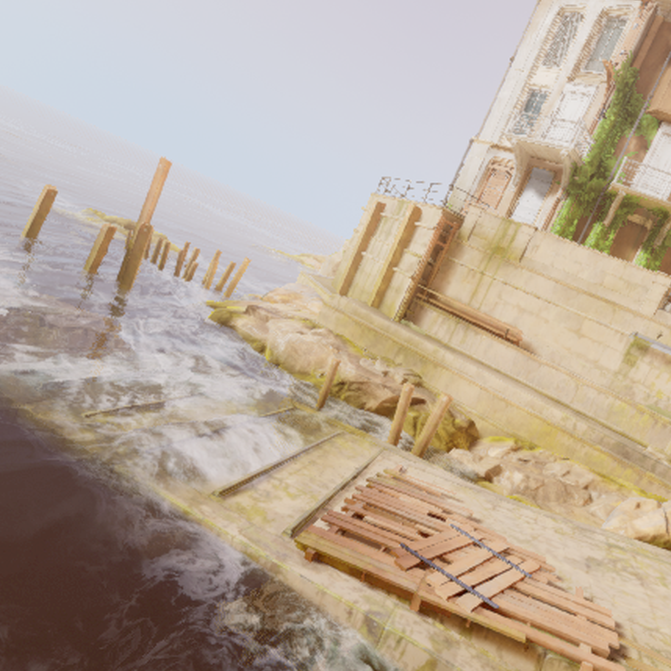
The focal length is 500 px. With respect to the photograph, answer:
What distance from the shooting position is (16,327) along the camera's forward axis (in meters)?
14.5

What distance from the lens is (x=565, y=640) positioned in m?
7.28

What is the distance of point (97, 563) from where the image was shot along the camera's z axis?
8.03 m

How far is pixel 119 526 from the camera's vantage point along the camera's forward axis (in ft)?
28.6

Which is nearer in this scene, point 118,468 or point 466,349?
point 118,468

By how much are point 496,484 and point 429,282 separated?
8983 millimetres

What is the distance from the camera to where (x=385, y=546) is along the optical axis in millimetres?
8890

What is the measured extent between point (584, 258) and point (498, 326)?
4.06 meters

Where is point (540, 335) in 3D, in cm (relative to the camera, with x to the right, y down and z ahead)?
(789, 0, 1823)

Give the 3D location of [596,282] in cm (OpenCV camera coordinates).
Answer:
(968, -196, 1733)

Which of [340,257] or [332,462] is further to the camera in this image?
[340,257]

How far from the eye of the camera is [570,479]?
1438 centimetres

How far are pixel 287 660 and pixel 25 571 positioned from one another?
12.8ft

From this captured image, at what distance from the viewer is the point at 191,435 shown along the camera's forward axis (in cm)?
1122

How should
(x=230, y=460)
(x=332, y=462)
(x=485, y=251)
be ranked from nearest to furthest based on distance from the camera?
(x=230, y=460) → (x=332, y=462) → (x=485, y=251)

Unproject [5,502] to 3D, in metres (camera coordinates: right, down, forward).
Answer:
(-5.17, 2.68, 8.80)

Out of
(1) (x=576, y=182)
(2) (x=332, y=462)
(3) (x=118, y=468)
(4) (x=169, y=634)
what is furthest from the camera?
(1) (x=576, y=182)

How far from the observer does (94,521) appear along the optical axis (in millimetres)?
8749

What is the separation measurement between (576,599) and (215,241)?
5247 centimetres

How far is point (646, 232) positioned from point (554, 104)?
25.4ft

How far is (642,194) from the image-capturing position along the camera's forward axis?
19413 millimetres

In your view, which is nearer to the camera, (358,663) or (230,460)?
(358,663)

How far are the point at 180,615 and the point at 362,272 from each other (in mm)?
19342
